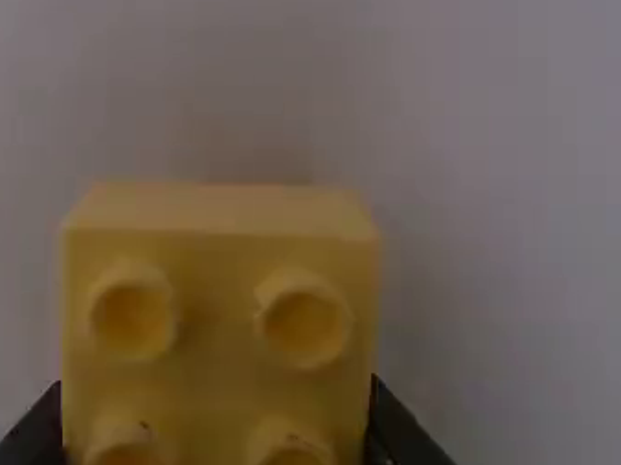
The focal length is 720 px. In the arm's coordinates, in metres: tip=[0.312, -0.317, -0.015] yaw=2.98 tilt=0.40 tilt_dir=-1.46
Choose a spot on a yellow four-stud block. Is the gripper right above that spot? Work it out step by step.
Yellow four-stud block: pixel (217, 386)
Where the gripper would land: (214, 412)
Offset right in the image ≈ 0.003 m
Offset up in the image ≈ 0.013 m
Image right, in the arm's axes = (cos(yaw), sin(yaw)) = (cos(2.98), sin(2.98)) = (-0.987, 0.161)
Image up, in the arm's axes = (-sin(yaw), cos(yaw)) = (-0.161, -0.987)
Move = offset right * image right + offset up * image up = 0.003 * (-0.987, 0.161) + 0.013 * (-0.161, -0.987) = (-0.005, -0.012) m
New position = tip + move = (0.312, -0.317) + (-0.005, -0.012) = (0.307, -0.329) m
Distance to move = sqrt((-0.005)^2 + (-0.012)^2) = 0.013 m
Lined up (within 0.02 m)? 0.013 < 0.02, so yes
